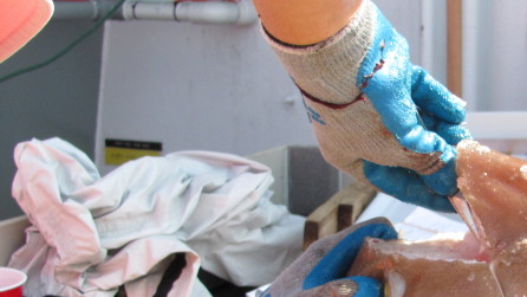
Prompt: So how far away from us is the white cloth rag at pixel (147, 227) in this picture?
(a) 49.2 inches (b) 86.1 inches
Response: a

